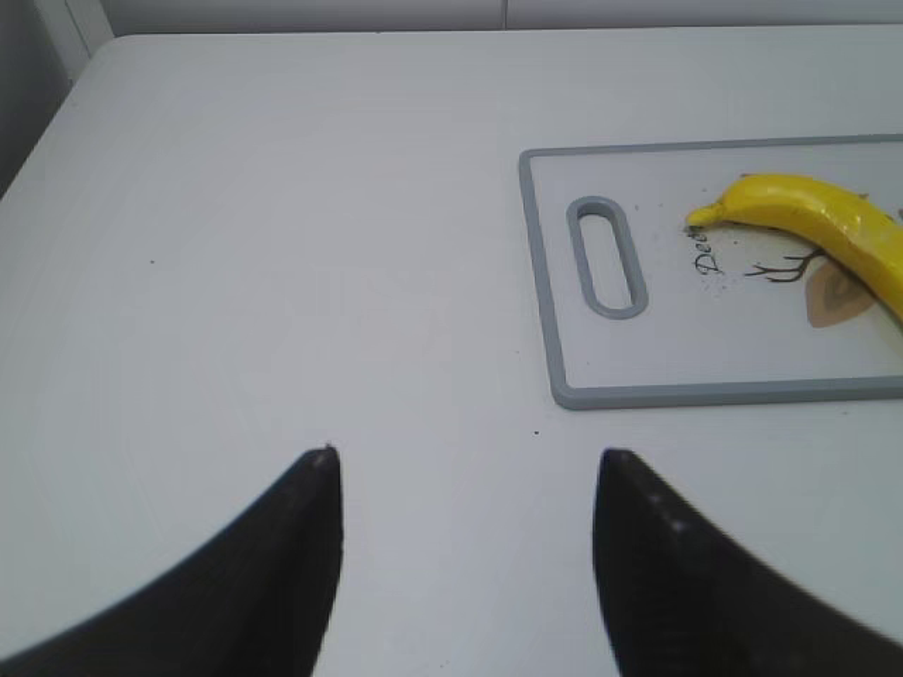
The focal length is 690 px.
> What direction, left or right, puts the gripper in line with the banana? Reply in plain English.
In the photo, the banana is found to the right of the gripper.
> Quick one: depth of the banana? A rough figure will do. Reply in plain English.
The camera's distance to the banana comes out to 17 inches.
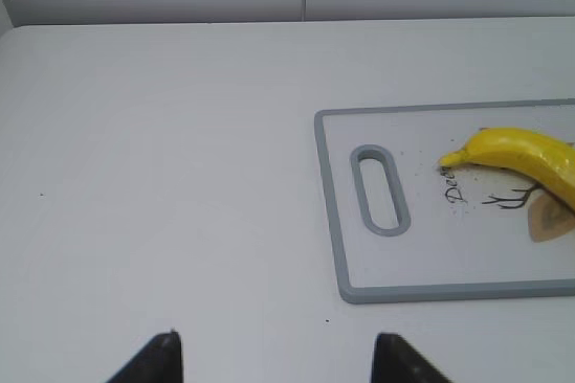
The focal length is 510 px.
> What direction, left or right, puts the gripper in line with the banana? Reply in plain English.
In the photo, the banana is found to the right of the gripper.
> Quick one: depth of the banana? A rough figure will do. Reply in plain English.
The camera's distance to the banana comes out to 17 inches.
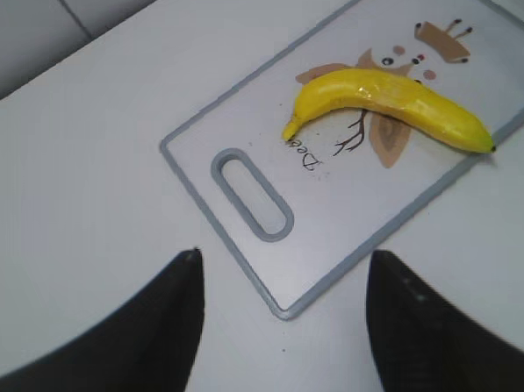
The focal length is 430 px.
> What direction, left or right, puts the gripper in line with the banana? Reply in plain English.
In the photo, the banana is found to the right of the gripper.
> Quick one: depth of the banana? A rough figure will do. Reply in plain English.
The camera's distance to the banana comes out to 16 inches.
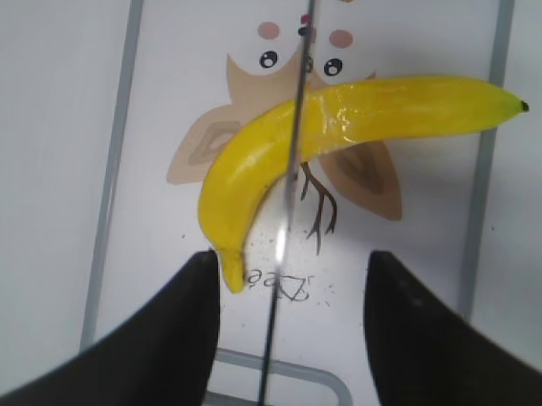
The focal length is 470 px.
> What direction, left or right, puts the gripper in line with the banana? Reply in plain English.
In the photo, the banana is found to the right of the gripper.
> Quick one: depth of the banana? A rough figure will do. Reply in plain English.
The camera's distance to the banana comes out to 9 inches.
